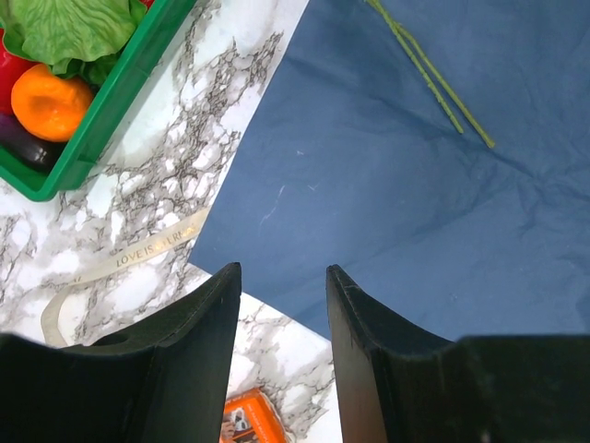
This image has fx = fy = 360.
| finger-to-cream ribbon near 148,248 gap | 34.6 cm |
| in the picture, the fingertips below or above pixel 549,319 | above |
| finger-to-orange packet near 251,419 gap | 33.9 cm |
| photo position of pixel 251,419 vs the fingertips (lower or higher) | lower |
